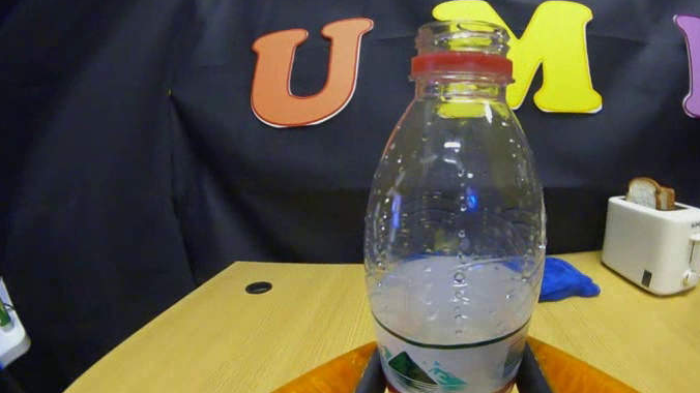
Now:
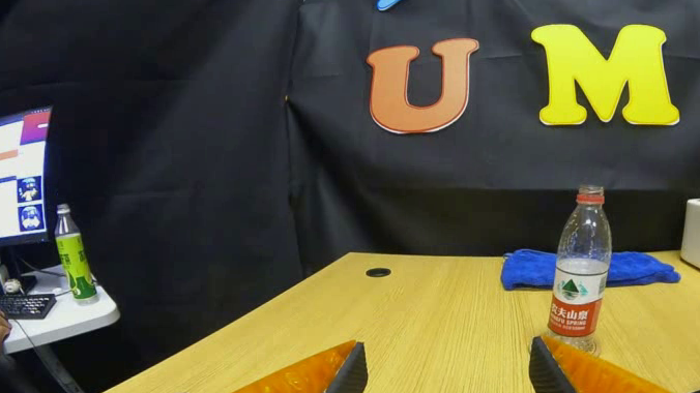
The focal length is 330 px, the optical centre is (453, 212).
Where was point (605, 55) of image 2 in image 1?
[517, 33]
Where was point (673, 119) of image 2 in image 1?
[594, 106]
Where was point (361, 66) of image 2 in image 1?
[246, 53]
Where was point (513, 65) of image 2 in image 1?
[409, 46]
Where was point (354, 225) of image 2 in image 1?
[242, 231]
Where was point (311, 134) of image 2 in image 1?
[195, 132]
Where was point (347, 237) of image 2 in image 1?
[236, 244]
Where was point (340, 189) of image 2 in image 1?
[224, 192]
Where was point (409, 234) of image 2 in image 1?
[297, 240]
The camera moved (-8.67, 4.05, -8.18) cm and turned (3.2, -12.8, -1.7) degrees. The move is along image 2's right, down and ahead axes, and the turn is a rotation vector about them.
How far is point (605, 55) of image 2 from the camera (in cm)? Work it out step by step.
Same point in image 1: (517, 33)
Lens distortion: too large to triangulate
Estimated depth: about 66.3 cm
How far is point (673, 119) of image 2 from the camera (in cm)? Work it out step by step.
Same point in image 1: (594, 106)
Lens distortion: too large to triangulate
Estimated depth: about 63.1 cm
